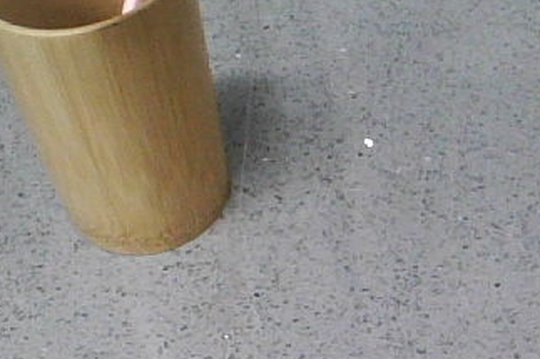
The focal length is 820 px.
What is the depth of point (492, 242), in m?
0.383
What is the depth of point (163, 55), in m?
0.302
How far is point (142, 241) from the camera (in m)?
0.376
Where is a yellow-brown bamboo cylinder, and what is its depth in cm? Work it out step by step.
Pixel: (107, 77)
Edges: (13, 95), (208, 54)
Apparent size = √((208 - 13)² + (95 - 54)²) = 199 px
Actual size ≈ 7.6 cm
Depth = focal length · actual size / apparent size = 820 · 7.6 / 199 = 31.3 cm
